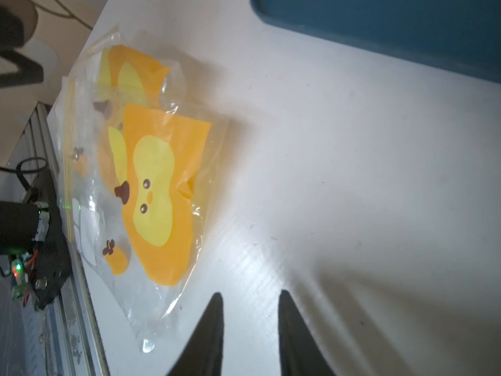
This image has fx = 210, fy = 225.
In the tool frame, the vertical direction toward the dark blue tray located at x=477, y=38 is up.
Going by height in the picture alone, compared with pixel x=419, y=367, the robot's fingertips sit higher.
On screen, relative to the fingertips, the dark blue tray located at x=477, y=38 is higher.
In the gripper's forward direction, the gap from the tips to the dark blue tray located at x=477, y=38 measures 0.054 m.
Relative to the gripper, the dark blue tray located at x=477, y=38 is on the right.
